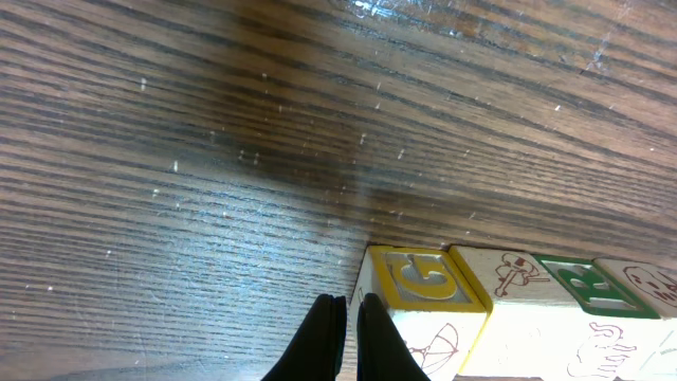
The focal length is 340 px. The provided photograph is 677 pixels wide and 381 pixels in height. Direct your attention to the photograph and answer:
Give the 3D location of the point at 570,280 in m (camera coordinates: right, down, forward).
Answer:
(0.078, 0.030, 0.115)

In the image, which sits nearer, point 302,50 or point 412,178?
point 302,50

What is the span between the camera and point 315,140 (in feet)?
0.324

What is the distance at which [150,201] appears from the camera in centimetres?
10.1

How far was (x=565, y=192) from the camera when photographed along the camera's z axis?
11.7 cm

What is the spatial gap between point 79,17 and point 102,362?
0.391 feet

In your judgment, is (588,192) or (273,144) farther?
(588,192)

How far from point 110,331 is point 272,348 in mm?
58

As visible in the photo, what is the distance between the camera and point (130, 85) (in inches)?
3.41

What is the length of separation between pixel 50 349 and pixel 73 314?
0.79 inches

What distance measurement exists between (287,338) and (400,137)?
88 mm

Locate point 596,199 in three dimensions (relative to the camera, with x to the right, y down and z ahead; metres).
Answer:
(0.090, 0.003, 0.120)

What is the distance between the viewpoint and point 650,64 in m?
0.100

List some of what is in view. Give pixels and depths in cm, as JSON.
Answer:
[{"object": "yellow-lettered end cube", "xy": [423, 278], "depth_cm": 10.4}]

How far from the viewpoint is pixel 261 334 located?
130mm

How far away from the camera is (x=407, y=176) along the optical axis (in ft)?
0.352

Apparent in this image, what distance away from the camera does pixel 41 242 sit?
103 millimetres
